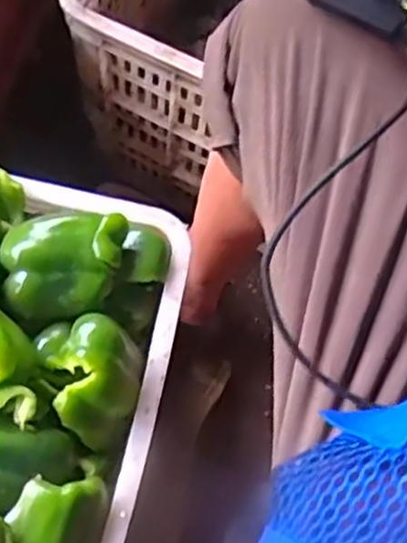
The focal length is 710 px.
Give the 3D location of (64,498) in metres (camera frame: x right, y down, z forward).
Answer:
(-0.096, 0.157, 0.473)

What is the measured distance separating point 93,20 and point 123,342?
32.7cm

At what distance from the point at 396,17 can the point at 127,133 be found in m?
0.456

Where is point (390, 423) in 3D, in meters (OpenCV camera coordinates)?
(0.082, 0.068, 0.319)

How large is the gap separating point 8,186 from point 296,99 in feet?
0.854

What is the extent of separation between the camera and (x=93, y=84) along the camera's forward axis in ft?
2.567

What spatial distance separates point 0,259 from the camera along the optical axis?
552 mm

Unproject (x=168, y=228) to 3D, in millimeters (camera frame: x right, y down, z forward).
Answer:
(-30, -35, 595)

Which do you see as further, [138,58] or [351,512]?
[138,58]

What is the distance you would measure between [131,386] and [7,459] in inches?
4.24

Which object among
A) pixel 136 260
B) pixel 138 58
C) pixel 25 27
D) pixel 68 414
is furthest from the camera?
pixel 25 27

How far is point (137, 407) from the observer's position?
1.757 feet

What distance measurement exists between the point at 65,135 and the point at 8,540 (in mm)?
626

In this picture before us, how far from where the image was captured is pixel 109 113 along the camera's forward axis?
811 mm

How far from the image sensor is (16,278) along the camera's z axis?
54.2 centimetres

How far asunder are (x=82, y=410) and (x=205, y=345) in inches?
15.22

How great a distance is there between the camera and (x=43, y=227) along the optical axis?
0.549m

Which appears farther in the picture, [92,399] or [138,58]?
[138,58]

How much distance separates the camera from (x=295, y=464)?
331mm

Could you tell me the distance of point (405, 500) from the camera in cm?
27.0

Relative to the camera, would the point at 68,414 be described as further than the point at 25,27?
No

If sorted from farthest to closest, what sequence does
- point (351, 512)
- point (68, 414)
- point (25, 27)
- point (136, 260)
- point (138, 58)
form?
point (25, 27)
point (138, 58)
point (136, 260)
point (68, 414)
point (351, 512)

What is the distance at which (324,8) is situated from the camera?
44.9cm
